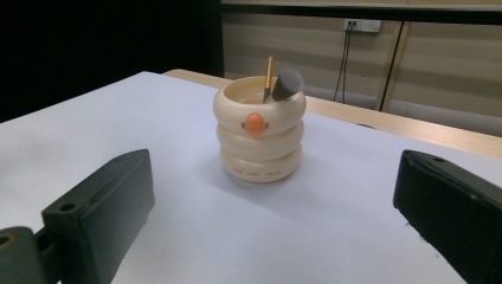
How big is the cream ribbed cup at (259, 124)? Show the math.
True span ~ 12.7 cm
Opposite edges: (259, 77), (259, 181)
Apparent span = 181 - 77 = 104 px
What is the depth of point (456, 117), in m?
1.281
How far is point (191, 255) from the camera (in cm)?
22.9
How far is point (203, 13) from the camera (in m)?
1.300
